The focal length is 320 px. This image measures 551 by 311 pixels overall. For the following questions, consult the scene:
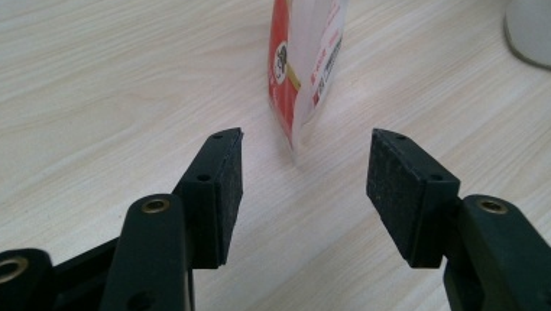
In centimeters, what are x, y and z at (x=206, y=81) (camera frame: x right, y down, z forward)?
(-4.5, -4.8, 20.5)

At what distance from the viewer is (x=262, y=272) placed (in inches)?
5.83

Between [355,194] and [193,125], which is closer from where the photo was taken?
[355,194]

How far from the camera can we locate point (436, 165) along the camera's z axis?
0.084 m

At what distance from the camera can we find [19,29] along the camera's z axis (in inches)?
8.83

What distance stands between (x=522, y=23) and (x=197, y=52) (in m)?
0.231

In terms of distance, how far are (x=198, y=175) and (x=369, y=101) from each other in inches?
5.86

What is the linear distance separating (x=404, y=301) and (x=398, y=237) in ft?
0.240

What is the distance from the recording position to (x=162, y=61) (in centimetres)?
21.3

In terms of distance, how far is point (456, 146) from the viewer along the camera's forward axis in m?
0.185

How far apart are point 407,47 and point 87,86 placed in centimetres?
22.0

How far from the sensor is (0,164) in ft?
0.570

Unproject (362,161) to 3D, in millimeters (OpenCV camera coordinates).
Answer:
(50, 3, 179)

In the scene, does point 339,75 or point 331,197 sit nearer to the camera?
point 331,197

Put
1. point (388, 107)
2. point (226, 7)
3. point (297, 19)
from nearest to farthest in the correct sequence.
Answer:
point (297, 19)
point (388, 107)
point (226, 7)

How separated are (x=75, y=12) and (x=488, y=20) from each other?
31.8cm

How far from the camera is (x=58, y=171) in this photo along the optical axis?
172 millimetres

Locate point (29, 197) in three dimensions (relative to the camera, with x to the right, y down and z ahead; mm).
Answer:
(-126, 22, 165)

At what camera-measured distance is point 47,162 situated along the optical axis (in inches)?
6.87

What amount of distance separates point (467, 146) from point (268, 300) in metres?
0.145

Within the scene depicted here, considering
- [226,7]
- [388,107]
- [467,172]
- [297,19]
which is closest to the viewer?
[297,19]

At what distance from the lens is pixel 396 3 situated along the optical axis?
0.824ft

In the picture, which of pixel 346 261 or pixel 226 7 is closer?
pixel 346 261
